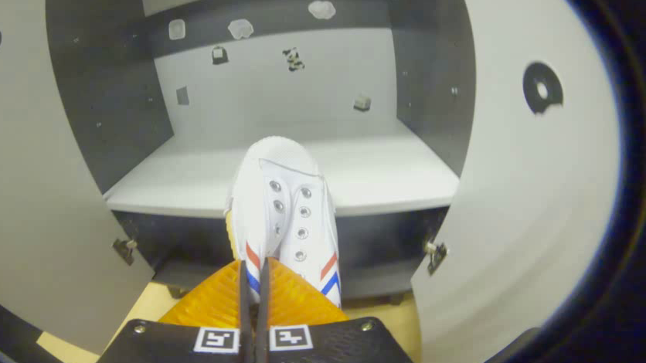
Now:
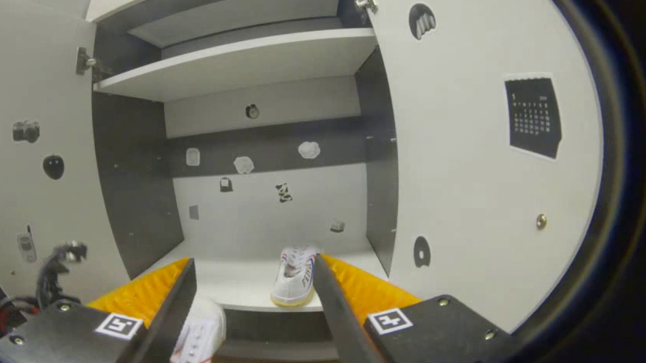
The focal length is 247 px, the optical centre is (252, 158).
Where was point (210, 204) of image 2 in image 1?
[202, 82]
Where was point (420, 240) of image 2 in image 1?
[534, 68]
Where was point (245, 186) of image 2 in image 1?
[244, 54]
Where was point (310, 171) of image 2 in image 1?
[324, 33]
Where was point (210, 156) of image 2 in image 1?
[198, 25]
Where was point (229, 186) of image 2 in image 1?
[223, 57]
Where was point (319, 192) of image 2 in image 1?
[340, 61]
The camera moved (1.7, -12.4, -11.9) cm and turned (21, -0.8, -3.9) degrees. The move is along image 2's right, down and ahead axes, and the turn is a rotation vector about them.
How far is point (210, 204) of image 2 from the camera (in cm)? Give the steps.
In image 1: (202, 82)
Lens distortion: too large to triangulate
Depth by eye ≈ 61.0 cm
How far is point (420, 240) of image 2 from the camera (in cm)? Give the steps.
In image 1: (534, 68)
Lens distortion: too large to triangulate
Depth by eye ≈ 19.8 cm
